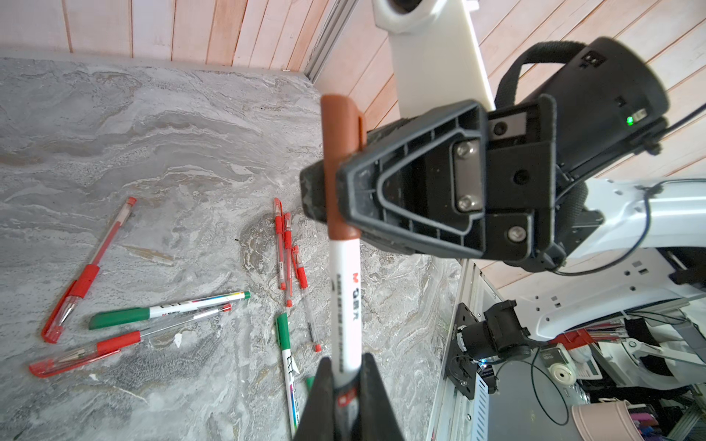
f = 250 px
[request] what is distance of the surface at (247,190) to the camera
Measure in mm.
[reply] around 400 mm
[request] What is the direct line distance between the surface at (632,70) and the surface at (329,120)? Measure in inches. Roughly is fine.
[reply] around 7 in
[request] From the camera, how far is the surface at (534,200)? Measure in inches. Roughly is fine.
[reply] around 4 in
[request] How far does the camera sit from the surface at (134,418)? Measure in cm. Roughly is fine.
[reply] around 21 cm
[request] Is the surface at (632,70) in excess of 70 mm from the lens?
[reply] yes
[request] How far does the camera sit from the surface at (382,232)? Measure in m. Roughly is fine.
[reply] around 0.08 m
